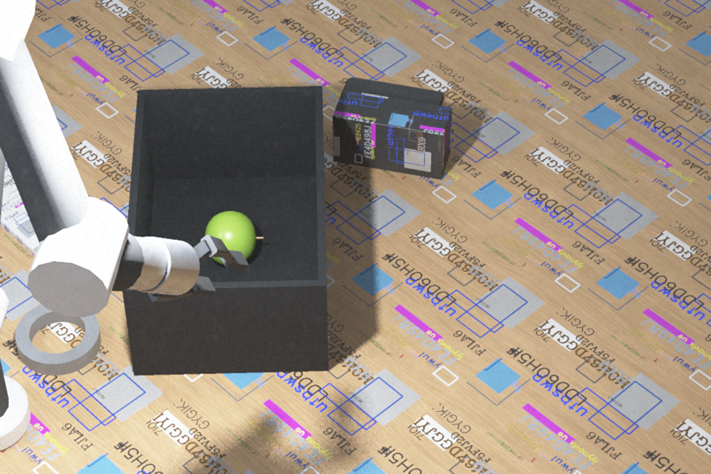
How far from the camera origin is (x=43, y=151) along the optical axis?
197.7 centimetres

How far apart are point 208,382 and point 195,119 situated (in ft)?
1.323

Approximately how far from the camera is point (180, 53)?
3029mm

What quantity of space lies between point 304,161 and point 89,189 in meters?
0.317

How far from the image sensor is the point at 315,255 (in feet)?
8.935

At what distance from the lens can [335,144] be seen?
111.47 inches

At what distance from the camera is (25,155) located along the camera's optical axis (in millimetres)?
1976

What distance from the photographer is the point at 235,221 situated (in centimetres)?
266.6

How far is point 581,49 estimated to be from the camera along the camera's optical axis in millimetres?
3030

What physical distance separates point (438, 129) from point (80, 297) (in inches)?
36.16

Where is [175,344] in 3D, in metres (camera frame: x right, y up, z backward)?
(-0.236, -0.141, -2.535)

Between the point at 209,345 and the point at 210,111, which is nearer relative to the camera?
the point at 209,345

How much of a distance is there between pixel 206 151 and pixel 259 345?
1.241 ft

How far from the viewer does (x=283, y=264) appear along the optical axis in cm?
271.2

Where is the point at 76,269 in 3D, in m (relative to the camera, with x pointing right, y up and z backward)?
(-0.280, -0.033, -1.943)

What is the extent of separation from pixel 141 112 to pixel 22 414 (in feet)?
1.527

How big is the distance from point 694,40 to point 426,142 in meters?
0.533

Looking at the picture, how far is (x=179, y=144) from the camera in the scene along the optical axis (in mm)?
2782

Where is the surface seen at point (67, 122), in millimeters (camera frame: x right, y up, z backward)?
(-435, 173, -2921)

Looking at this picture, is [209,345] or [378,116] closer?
[209,345]

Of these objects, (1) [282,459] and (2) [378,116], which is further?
(2) [378,116]
